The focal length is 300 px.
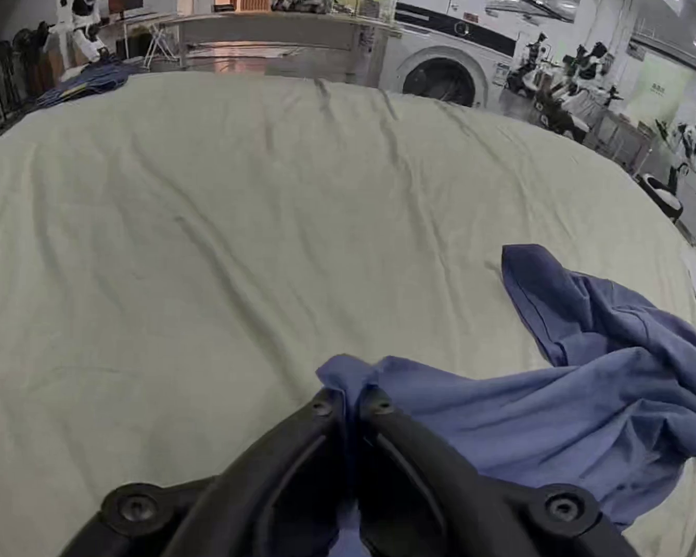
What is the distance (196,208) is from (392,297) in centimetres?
20.7

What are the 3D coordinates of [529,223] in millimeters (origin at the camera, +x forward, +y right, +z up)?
(351, 247, 71)

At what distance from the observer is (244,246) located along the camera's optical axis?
247mm

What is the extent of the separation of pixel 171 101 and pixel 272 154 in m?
0.325

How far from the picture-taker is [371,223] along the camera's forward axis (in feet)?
0.968

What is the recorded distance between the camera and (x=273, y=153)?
0.352 m

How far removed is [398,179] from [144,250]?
0.980 ft

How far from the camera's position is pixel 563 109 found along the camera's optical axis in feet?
9.562

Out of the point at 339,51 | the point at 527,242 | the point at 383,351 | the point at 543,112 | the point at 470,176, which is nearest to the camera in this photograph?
the point at 383,351

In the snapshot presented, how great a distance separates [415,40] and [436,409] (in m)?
1.336

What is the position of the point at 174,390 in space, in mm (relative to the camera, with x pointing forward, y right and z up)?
(163, -112, -75)

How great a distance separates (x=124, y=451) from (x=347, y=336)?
0.175 m

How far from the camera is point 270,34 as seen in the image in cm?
82.0

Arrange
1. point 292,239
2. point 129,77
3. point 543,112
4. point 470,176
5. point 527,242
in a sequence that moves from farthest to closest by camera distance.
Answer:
point 543,112 → point 129,77 → point 470,176 → point 527,242 → point 292,239

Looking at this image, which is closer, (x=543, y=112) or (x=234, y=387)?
(x=234, y=387)

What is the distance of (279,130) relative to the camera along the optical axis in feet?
1.313

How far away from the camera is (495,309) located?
0.253 m

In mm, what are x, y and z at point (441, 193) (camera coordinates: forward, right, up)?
(356, 120, 107)

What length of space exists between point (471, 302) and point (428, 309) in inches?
1.82

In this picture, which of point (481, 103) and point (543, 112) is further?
point (543, 112)

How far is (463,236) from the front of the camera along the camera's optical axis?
12.17 inches

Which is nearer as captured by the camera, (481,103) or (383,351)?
(383,351)

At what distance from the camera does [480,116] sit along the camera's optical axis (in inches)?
25.88
